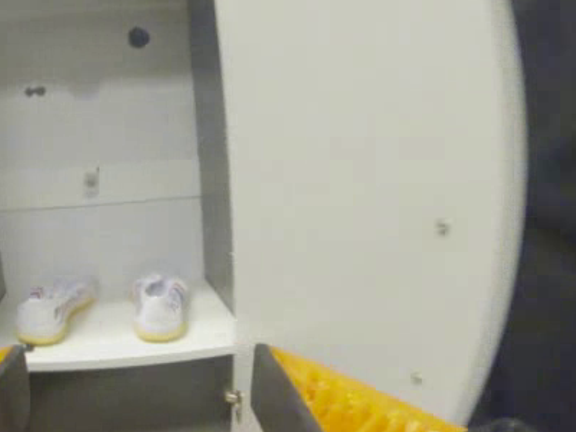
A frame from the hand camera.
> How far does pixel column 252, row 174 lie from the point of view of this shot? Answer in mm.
Roughly 464 millimeters.
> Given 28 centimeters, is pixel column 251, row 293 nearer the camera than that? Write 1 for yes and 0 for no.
0
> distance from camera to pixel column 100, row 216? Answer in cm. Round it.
Close to 72 centimeters.
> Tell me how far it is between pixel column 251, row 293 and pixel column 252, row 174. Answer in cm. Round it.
Somewhere around 15 centimeters.
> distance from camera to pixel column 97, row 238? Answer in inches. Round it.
29 inches or so.
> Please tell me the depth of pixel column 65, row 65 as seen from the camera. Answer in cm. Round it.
I'd estimate 66 centimeters.
